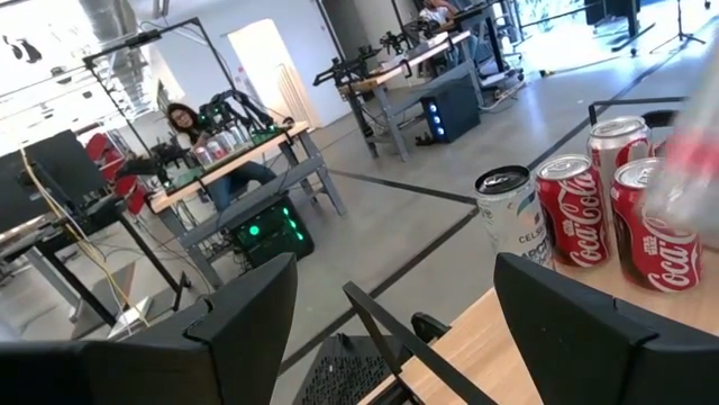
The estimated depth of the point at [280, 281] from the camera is 89 mm.
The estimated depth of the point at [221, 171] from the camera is 2077 mm.
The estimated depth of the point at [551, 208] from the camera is 407 mm.
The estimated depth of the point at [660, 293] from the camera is 358 mm.
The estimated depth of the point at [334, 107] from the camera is 5036 mm.
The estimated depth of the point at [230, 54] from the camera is 4290 mm.
